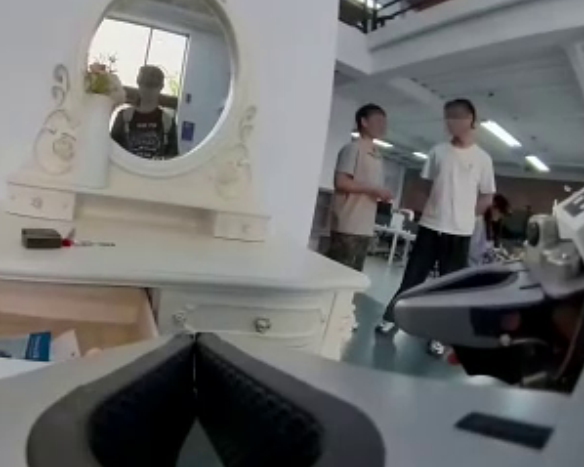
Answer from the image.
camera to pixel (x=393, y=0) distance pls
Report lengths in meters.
Approximately 3.157 m.

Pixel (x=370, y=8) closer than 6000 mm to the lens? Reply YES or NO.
YES.

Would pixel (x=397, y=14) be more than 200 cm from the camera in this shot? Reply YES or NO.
YES.

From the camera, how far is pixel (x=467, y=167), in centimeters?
Maybe 209.4 cm.

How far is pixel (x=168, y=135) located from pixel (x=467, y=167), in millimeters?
2100 mm

